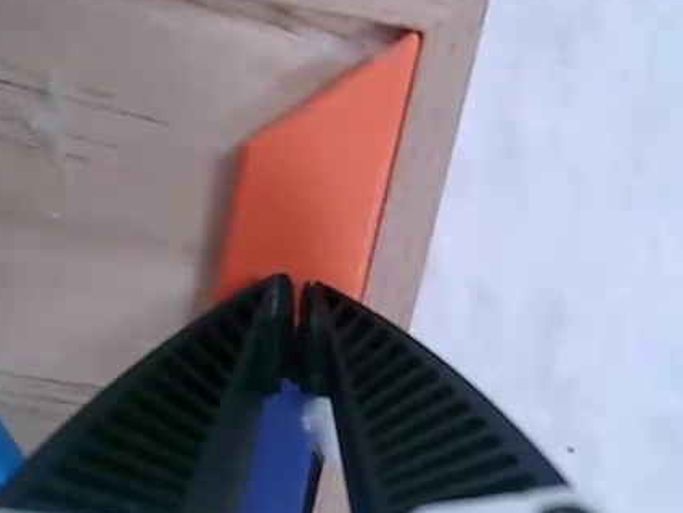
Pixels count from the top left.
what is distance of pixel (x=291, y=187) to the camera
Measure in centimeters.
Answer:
It's about 11.5cm away.
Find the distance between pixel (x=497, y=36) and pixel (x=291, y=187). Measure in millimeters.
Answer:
Best guess: 43mm.
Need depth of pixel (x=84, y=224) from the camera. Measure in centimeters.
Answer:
About 12.3cm.
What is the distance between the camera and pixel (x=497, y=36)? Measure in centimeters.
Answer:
Somewhere near 11.9cm.
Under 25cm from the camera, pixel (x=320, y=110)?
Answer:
Yes.
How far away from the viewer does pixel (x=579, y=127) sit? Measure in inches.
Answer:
4.9in, roughly.
